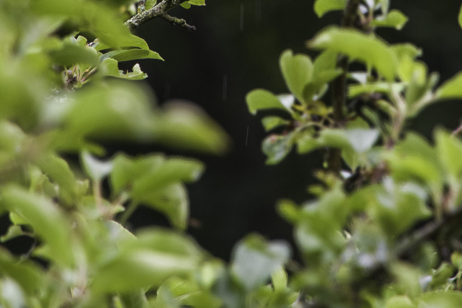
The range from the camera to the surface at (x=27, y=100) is 54 centimeters.
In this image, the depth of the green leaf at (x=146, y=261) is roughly 57 centimeters.
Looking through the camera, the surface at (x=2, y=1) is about 56 centimeters away.
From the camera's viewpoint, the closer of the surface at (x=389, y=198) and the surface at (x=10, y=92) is the surface at (x=10, y=92).
